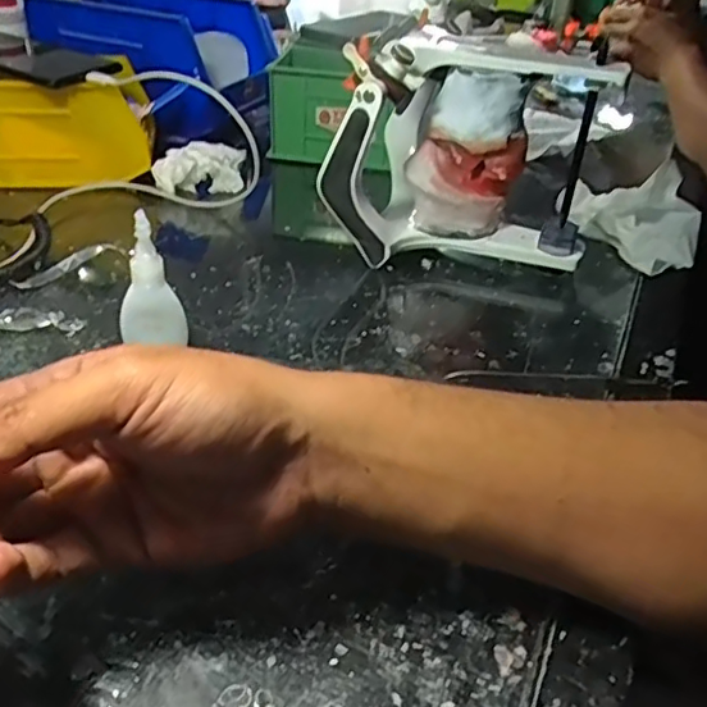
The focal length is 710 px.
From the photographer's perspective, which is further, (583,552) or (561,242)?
(561,242)

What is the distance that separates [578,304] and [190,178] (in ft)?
1.107

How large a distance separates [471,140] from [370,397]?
26.9 centimetres

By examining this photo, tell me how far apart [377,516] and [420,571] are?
51 millimetres

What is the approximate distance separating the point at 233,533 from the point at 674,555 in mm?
160

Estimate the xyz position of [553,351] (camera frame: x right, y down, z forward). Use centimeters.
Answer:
(12.5, -0.1, 44.6)

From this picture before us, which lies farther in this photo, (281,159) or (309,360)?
(281,159)

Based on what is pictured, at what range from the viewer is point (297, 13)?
1044mm

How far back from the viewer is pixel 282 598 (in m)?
0.286

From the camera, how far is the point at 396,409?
0.855 feet

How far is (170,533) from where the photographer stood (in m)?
0.246

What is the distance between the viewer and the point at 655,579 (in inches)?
10.38

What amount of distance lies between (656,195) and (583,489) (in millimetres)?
378

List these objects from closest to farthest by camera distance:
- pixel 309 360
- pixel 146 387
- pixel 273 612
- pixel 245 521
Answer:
pixel 146 387 → pixel 245 521 → pixel 273 612 → pixel 309 360

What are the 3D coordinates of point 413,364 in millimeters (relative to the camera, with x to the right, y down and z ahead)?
(36, 7, 429)

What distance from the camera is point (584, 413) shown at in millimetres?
280

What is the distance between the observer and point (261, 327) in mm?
450

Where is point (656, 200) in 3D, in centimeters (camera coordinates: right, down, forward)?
(23.9, -12.1, 56.4)

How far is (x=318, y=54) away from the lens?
71.7cm

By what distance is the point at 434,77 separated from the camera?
51.7cm

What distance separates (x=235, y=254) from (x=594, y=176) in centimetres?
46.7

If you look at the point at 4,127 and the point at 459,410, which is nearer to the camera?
the point at 459,410

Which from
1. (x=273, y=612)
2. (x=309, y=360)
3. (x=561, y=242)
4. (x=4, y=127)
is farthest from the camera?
(x=4, y=127)
